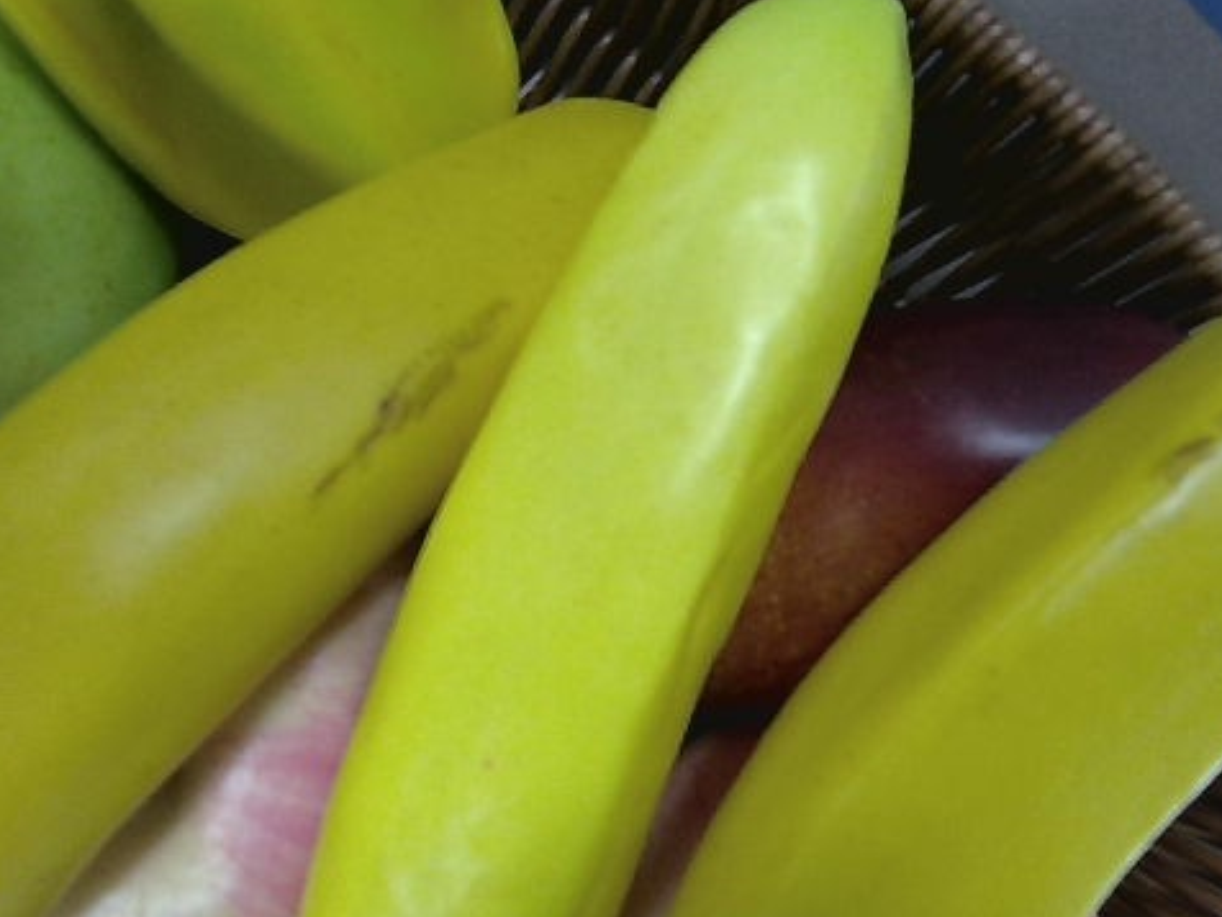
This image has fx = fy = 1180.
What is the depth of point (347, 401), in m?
0.141
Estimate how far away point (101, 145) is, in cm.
18.6
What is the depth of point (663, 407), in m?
0.137
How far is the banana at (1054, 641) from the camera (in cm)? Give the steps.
Physical size ≈ 3.2 cm
Edges: (939, 537), (1208, 780)
Apparent size = √((1208 - 939)² + (780 - 537)²) = 363 px
Distance from the camera = focal length · physical size / apparent size = 1180 · 3.2 / 363 = 10.4 cm
